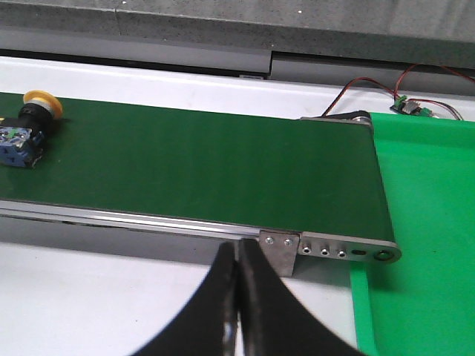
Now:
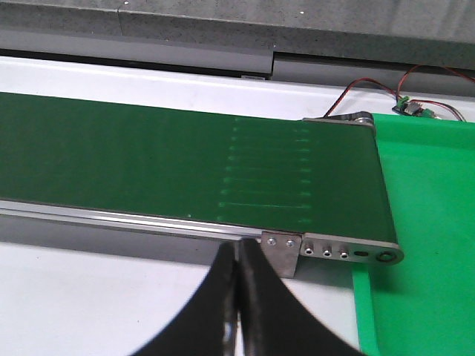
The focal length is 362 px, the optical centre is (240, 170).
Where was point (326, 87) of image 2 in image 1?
[324, 87]
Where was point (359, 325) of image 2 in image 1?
[357, 324]
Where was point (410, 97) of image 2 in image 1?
[407, 96]
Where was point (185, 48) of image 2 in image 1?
[183, 48]
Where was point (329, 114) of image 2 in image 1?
[327, 113]
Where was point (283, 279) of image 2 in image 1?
[283, 279]
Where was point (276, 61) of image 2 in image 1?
[274, 60]
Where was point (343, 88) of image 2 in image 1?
[341, 87]
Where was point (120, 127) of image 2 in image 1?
[118, 127]
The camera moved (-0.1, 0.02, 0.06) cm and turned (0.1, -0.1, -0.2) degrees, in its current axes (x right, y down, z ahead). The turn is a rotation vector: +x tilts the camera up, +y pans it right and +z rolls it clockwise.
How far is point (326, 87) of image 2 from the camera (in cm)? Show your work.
Same point in image 1: (324, 87)
Lens distortion: small
Without the rotation = (324, 87) rotated by (-0.1, 0.1, 0.2) degrees = (325, 88)
Disparity in x = 325 - 326 = -1 px, too small to triangulate
Depth by eye ≈ 52.0 cm
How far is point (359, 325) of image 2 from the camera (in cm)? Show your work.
Same point in image 1: (357, 324)
Lens distortion: small
Without the rotation = (357, 324) rotated by (-0.1, 0.1, 0.2) degrees = (357, 325)
Disparity in x = 357 - 359 = -2 px, too small to triangulate
Depth by eye ≈ 28.5 cm
